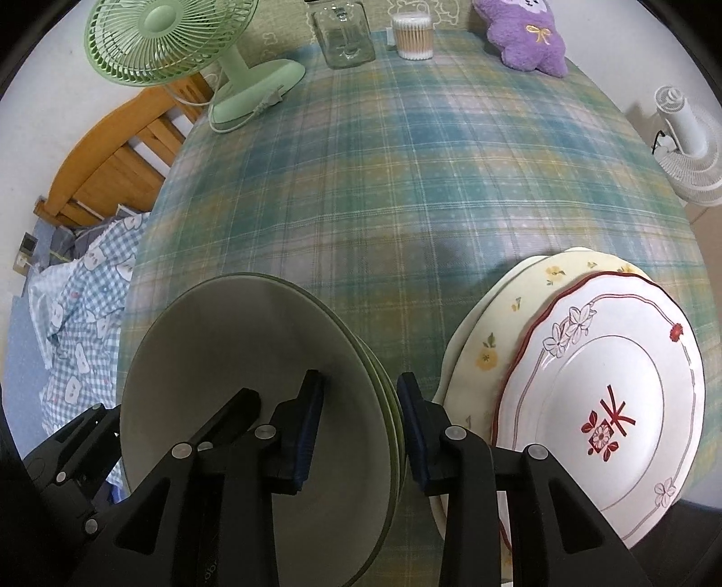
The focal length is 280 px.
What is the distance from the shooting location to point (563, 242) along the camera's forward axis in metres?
0.169

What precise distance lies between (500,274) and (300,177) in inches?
7.52

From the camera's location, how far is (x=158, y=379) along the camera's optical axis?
0.108m

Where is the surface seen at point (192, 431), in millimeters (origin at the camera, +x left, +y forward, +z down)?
(88, 118, 65)

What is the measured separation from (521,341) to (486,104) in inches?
10.68

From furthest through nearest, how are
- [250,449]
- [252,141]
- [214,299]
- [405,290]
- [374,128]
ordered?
[252,141] → [374,128] → [405,290] → [214,299] → [250,449]

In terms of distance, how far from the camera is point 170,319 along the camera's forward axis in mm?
105

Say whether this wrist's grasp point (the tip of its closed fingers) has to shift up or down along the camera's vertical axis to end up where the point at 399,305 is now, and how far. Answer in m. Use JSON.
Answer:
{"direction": "up", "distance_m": 0.039}

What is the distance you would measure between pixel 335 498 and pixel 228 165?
0.333 meters

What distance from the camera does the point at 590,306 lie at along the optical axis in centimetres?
11.3

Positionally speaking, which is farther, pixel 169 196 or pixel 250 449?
pixel 169 196

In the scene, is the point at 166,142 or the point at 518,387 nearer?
the point at 518,387

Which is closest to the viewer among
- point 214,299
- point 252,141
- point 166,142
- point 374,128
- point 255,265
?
point 214,299

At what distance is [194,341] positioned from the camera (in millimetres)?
117

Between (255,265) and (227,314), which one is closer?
(227,314)

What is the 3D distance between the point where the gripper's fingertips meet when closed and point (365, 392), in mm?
47

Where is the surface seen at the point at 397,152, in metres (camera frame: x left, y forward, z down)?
(-0.035, 0.221, -0.142)

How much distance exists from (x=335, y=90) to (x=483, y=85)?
0.619 feet

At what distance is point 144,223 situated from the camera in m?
0.614

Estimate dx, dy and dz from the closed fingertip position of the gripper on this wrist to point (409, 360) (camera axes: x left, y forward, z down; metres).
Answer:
(-0.030, 0.043, -0.004)

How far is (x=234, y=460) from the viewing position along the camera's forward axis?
6.1cm

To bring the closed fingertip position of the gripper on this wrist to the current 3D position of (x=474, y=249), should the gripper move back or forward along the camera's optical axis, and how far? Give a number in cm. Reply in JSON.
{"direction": "forward", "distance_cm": 5.4}

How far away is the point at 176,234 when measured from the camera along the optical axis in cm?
25.4

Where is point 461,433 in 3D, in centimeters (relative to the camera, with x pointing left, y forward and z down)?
(-3.1, 7.4, 3.7)

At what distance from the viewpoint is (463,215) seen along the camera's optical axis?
7.55 inches

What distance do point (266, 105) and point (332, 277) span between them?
0.936 feet

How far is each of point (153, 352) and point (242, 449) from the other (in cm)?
7.8
